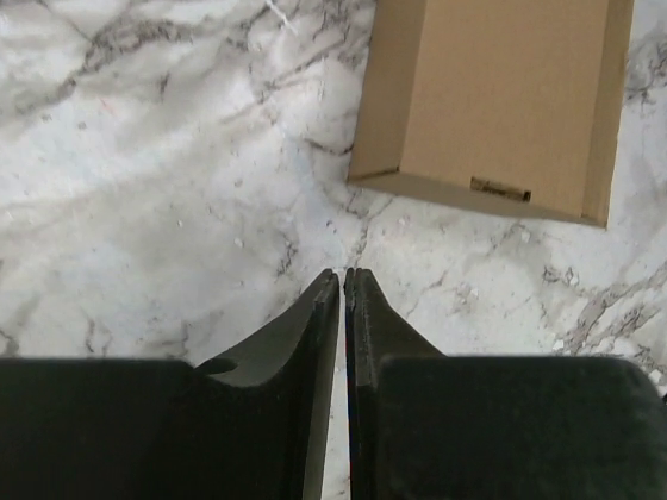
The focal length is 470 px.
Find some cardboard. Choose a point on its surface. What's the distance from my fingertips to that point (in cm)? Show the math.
Where the fingertips would meet: pixel (343, 278), depth ≈ 14.9 cm
Cardboard: pixel (490, 110), depth ≈ 17.6 cm
Forward = object depth - fingertip depth = 17.6 - 14.9 = 2.7 cm
Right of the fingertips ≈ 5.4 cm
Down from the fingertips ≈ -6.0 cm
Total distance = √(forward² + right² + down²) = √(2.7² + 5.4² + (-6.0)²) = 8.5 cm
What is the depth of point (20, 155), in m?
0.158
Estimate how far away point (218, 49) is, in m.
0.185
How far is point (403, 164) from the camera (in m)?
0.161
